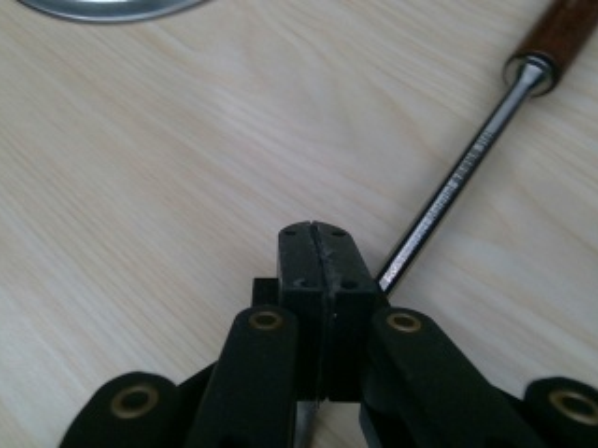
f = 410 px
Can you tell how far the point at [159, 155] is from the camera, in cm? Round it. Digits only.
14
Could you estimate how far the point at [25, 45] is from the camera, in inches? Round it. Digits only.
6
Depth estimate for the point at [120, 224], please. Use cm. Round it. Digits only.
13
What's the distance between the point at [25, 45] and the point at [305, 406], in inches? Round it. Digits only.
7
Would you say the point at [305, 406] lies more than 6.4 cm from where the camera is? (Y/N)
Y.
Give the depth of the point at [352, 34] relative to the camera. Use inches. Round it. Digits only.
6
